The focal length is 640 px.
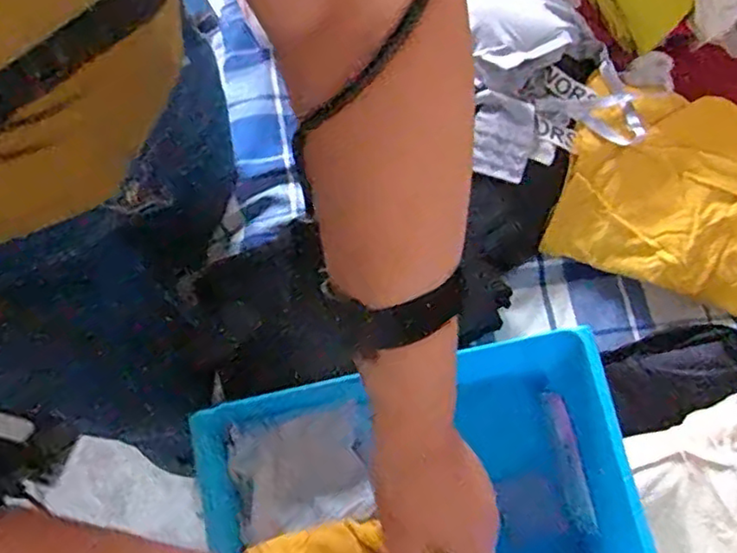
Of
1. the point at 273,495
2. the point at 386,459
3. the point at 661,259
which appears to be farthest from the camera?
the point at 661,259

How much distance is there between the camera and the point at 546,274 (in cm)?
60.3

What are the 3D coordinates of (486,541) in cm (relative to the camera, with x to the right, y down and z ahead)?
(7.1, 15.7, 36.6)

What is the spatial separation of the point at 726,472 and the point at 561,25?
0.411 metres

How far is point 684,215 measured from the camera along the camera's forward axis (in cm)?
56.7

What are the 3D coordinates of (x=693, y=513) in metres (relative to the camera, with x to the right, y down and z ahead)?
(0.245, 0.179, 0.445)

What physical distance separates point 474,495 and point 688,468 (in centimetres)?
20.7

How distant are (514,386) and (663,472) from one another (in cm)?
14.0

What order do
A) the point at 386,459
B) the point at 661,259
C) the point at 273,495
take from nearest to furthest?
the point at 386,459, the point at 273,495, the point at 661,259

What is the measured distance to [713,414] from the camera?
462mm

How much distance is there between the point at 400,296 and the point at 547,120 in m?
0.346

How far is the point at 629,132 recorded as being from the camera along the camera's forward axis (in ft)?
1.838

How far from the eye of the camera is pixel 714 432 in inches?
17.88

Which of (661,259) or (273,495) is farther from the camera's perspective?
(661,259)

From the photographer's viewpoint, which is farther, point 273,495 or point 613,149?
point 613,149

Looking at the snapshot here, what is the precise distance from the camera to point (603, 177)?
22.54 inches

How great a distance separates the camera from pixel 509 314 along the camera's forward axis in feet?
1.900

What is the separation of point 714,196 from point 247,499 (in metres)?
0.488

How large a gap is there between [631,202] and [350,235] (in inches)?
14.52

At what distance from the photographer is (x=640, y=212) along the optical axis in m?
0.567

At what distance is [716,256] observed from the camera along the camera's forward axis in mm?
557

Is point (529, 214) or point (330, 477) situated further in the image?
point (529, 214)

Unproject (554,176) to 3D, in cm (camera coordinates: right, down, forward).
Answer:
(17.2, -9.2, 57.4)
